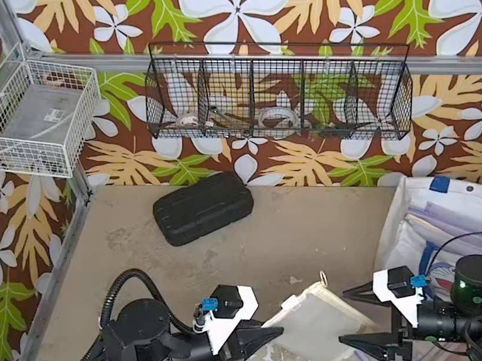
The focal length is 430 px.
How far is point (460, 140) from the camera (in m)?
1.147
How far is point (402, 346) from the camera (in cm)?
57.5
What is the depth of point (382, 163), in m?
1.206
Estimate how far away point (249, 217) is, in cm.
117.5
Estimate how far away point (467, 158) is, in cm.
117.5
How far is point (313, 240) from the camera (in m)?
1.124
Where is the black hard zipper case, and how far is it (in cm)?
(225, 197), 114.3 cm
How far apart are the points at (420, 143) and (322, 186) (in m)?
0.293
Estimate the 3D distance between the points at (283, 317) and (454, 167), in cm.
86.1
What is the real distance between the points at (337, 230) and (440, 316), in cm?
58.1
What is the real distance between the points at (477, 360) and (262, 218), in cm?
72.8
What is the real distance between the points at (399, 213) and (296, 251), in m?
0.273
